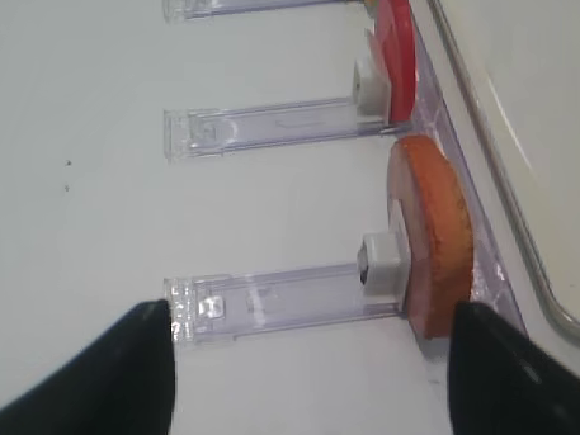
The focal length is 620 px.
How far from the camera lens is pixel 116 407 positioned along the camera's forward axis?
91 mm

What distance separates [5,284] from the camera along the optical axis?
0.38 metres

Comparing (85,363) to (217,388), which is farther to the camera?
(217,388)

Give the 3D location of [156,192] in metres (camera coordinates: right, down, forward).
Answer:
(-0.086, -0.017, 0.403)

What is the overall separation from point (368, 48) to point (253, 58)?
8.7 centimetres

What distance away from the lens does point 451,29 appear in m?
0.44

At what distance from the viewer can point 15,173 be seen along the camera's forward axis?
16.59 inches

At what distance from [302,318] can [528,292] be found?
4.82 inches

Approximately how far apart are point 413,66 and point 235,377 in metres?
0.20

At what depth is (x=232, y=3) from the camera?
0.50 meters

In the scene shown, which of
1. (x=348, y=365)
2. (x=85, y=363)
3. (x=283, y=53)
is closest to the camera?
(x=85, y=363)

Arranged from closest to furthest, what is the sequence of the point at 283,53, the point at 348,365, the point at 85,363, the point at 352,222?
the point at 85,363 → the point at 348,365 → the point at 352,222 → the point at 283,53

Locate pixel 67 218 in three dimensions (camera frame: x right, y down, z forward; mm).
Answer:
(-139, 0, 397)

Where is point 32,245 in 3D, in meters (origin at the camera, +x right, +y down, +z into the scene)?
(-0.158, 0.017, 0.390)

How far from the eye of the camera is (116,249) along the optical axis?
1.256ft

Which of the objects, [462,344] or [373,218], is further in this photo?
[373,218]

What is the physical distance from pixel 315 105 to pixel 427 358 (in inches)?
7.51

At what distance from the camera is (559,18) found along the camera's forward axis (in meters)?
0.44

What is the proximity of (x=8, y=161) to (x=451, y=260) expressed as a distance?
311mm

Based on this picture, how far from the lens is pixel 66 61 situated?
0.47m

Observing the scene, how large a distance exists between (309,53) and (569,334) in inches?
10.37

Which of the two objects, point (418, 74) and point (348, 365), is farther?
point (418, 74)

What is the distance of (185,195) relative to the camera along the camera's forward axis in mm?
399
